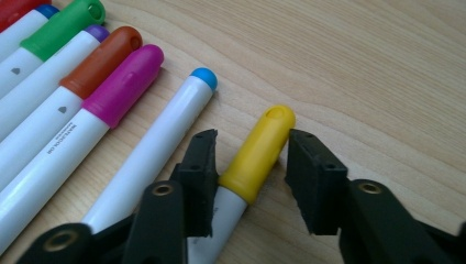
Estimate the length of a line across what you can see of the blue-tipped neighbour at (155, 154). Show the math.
True size ≈ 1.4 cm
Edges: (140, 142), (166, 162)
Size in the image = sqrt((166 - 140)^2 + (162 - 142)^2) = 33 px
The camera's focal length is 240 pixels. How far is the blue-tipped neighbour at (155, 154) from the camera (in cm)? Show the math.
Depth = focal length * true size / size in the image = 240 * 1.4 / 33 = 10.2 cm
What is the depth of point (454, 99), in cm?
13.2
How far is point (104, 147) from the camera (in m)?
0.115
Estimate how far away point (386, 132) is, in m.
0.123
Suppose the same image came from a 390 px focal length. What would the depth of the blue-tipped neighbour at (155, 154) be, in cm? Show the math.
Depth = focal length * true size / size in the image = 390 * 1.4 / 33 = 16.5 cm
